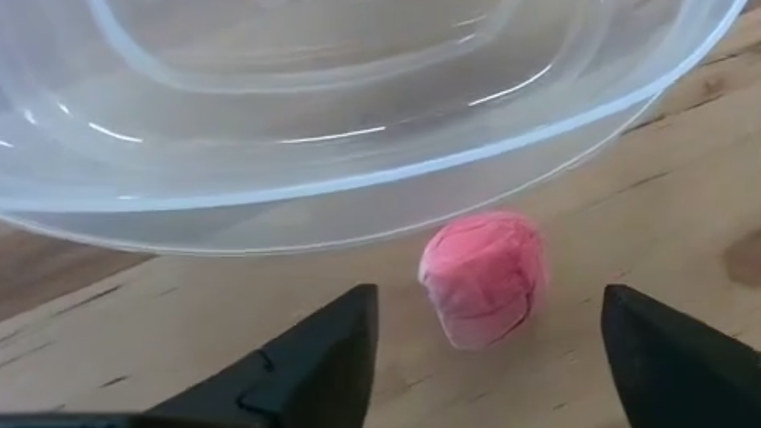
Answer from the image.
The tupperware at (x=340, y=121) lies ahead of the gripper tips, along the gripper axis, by 22 mm.
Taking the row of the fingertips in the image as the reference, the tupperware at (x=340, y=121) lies above it.
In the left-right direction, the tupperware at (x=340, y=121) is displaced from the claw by 36 mm left.
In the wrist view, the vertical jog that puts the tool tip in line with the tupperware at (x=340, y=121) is 37 mm up.
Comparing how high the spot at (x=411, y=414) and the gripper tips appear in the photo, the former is lower.
